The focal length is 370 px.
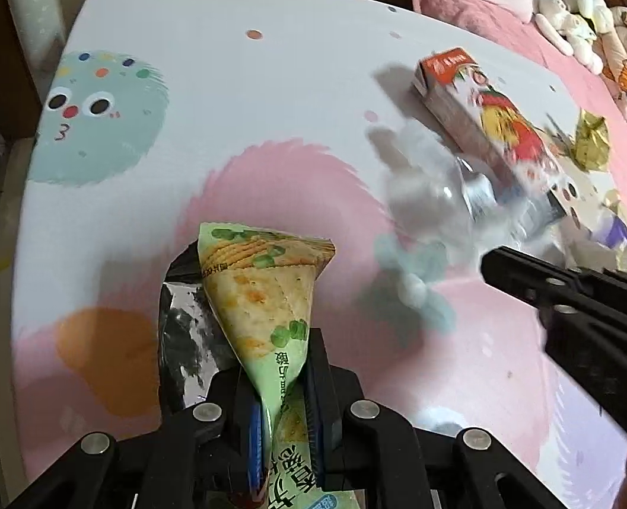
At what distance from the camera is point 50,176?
0.17m

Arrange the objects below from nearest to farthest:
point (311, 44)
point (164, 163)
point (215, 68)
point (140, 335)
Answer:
point (140, 335) < point (164, 163) < point (215, 68) < point (311, 44)

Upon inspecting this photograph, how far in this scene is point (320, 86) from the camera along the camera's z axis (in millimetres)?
253

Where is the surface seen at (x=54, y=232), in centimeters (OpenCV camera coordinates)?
(-13.8, -1.1, 15.8)

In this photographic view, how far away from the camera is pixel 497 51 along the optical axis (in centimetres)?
39.7

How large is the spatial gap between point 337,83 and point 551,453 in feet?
1.12

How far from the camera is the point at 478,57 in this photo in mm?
365

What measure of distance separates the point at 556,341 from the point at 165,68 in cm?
27.3

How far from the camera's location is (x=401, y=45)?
31.3 centimetres

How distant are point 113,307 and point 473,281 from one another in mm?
224

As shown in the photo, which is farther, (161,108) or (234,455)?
(161,108)

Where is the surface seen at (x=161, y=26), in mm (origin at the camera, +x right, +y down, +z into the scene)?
(-117, -183, 230)

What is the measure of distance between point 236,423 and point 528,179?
25.9 cm

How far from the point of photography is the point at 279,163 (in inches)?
8.56

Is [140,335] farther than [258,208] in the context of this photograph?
No

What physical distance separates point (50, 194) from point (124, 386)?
0.378 feet

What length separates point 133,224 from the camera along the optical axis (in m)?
0.17

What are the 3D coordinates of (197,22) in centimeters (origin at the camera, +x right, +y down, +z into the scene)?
(-9.1, -19.1, 24.3)

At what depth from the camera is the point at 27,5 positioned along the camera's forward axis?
9.25 inches

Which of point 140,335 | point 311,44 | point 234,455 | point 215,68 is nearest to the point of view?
point 234,455

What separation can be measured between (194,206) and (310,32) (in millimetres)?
200

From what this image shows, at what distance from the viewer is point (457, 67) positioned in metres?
0.26

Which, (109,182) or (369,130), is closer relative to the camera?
(109,182)
